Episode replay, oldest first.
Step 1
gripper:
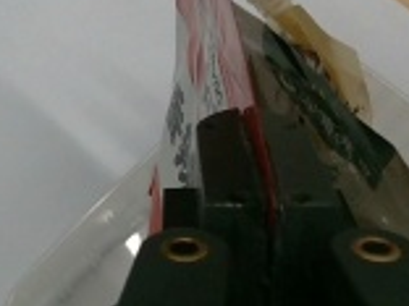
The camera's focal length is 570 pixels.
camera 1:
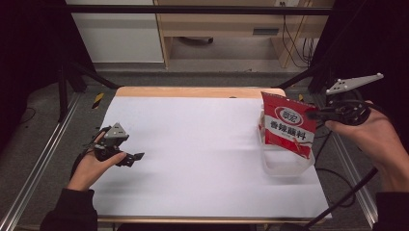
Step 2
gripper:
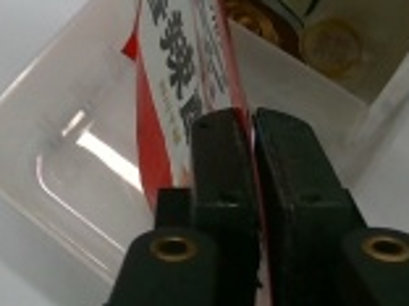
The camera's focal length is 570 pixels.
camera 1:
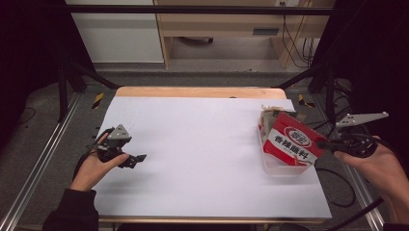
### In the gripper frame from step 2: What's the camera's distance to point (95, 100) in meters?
0.300 m

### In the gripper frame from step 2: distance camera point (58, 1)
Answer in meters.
0.322 m

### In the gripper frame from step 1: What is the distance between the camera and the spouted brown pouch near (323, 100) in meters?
0.236 m

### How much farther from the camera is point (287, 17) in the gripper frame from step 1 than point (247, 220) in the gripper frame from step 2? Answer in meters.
0.167 m

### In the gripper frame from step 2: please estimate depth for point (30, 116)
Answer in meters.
0.279 m

